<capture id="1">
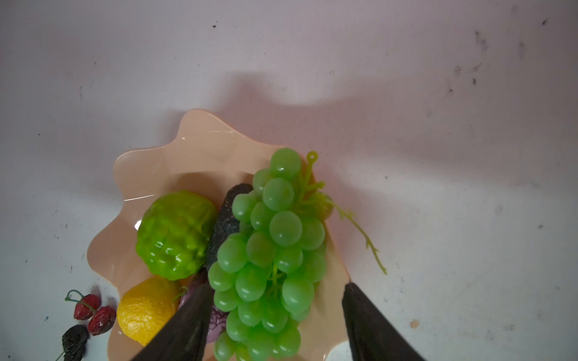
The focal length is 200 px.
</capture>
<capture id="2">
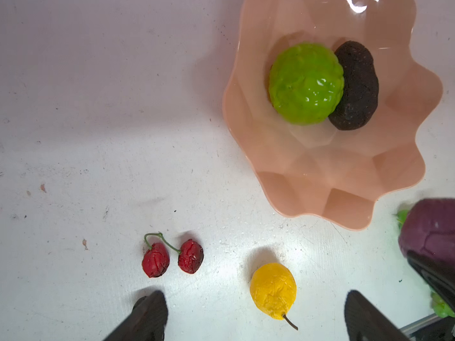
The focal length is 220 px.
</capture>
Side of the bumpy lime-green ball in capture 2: right.
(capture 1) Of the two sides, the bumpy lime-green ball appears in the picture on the left.
